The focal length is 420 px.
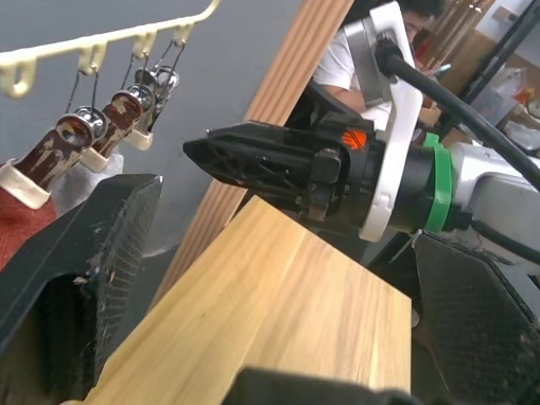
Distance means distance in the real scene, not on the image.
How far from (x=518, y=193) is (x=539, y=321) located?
6.19 inches

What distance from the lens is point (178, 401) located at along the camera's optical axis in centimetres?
30.5

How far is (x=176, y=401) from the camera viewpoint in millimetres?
304

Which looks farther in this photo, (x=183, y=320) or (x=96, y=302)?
(x=183, y=320)

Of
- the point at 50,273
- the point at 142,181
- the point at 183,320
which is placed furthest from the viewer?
the point at 183,320

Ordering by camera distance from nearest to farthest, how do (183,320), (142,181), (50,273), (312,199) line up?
(50,273) → (142,181) → (312,199) → (183,320)

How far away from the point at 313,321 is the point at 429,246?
0.39 meters

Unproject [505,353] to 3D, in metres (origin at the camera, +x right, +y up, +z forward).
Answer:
(0.039, -0.025, 0.070)

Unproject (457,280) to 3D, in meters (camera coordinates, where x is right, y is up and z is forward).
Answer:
(0.039, -0.016, 0.086)

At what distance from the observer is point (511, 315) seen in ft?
0.23

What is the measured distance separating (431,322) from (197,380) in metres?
0.28

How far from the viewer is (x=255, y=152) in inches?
7.99

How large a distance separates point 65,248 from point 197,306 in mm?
355

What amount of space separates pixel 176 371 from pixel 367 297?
0.30 metres

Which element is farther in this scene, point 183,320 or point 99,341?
point 183,320

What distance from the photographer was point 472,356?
0.255ft

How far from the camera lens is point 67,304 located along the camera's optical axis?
0.200 ft

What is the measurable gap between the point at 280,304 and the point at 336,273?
0.13 meters

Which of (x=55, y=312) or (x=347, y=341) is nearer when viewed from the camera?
(x=55, y=312)

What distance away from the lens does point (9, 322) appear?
53mm

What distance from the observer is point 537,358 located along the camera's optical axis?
0.211ft

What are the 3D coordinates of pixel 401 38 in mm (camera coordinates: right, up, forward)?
(56, 69, 176)

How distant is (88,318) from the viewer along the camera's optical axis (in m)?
0.06
